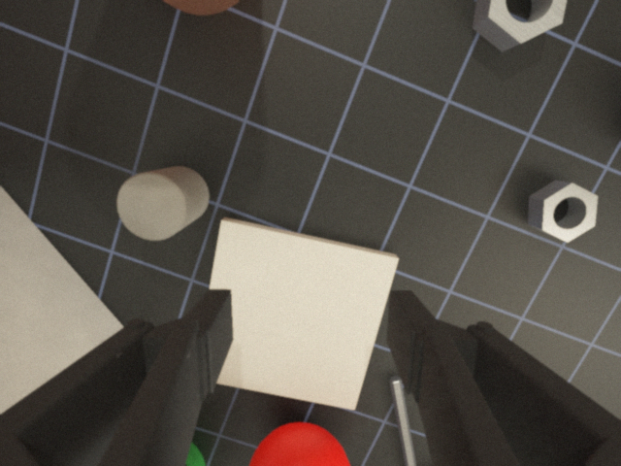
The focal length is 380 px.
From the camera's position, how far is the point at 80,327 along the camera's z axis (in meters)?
0.189

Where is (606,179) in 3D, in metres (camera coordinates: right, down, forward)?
(0.153, -0.028, 0.197)

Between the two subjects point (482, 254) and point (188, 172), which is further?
point (482, 254)

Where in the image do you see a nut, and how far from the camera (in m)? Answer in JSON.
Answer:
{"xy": [573, 216], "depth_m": 0.196}

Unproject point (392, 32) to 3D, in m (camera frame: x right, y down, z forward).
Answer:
(0.039, -0.095, 0.181)

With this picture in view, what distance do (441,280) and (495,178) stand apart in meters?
0.060

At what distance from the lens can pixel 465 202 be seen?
200 millimetres

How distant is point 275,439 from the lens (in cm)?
20.2

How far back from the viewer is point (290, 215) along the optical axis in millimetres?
202

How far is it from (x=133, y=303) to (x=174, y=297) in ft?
0.076

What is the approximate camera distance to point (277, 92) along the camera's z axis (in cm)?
18.7

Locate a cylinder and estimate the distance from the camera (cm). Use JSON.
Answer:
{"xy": [162, 202], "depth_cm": 16.1}

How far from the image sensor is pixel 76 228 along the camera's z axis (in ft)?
0.666

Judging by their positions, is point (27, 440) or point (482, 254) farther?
point (482, 254)

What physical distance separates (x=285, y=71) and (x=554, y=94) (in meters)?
0.132

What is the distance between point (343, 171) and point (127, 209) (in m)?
0.102

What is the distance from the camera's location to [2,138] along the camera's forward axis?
192 millimetres

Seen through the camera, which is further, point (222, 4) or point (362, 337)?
point (362, 337)

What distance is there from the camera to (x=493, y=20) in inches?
6.48

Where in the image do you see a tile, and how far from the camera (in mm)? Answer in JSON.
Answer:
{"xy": [300, 311], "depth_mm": 206}
